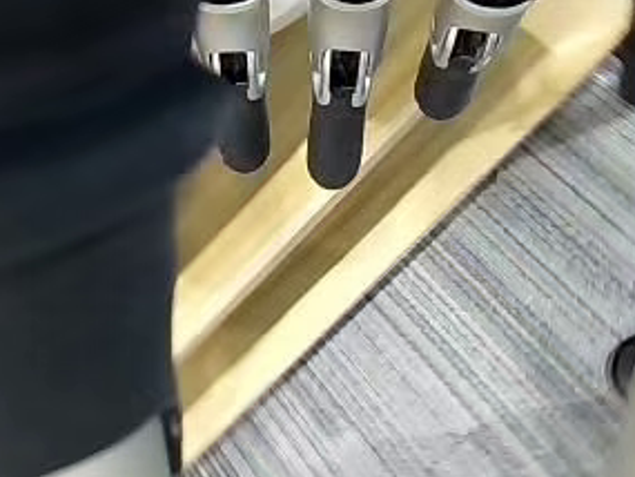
Depth-wise, of the spot at pixel x=506, y=12 and the spot at pixel x=564, y=215, the nearer is the spot at pixel x=506, y=12.
By my estimate, the spot at pixel x=506, y=446 is 55 cm from the camera.
From the lens, the spot at pixel x=611, y=154 is about 55 cm away.
